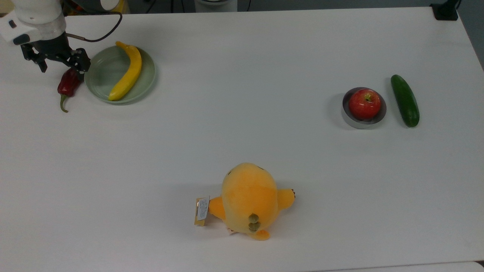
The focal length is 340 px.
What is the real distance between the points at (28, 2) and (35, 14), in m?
0.035
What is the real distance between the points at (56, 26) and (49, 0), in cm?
6.6
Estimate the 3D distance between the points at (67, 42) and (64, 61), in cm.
5.8
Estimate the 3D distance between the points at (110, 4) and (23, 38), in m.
0.197
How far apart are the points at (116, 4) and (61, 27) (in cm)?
13.4
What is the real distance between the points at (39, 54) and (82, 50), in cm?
11.3
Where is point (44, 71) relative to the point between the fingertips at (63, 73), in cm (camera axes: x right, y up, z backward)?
-4.3, 0.3, 1.3
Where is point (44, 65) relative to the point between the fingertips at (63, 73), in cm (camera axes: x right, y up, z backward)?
-3.9, 1.7, 1.9
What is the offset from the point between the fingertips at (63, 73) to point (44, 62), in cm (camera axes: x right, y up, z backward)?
-3.7, 2.3, 2.1
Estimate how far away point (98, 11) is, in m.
0.700
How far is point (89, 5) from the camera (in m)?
0.678
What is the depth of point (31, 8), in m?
0.653
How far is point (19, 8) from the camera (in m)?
0.657
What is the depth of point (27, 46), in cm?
80.3
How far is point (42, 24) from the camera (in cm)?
69.1
